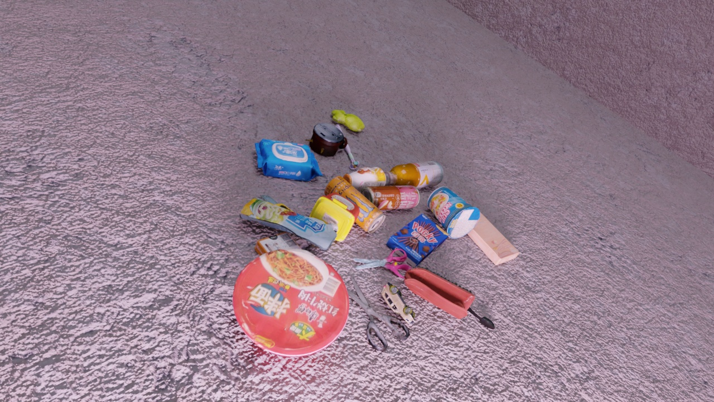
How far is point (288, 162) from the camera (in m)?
1.177
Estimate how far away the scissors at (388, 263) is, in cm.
108.7
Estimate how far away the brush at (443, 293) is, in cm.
104.9
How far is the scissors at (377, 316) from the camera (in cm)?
97.2
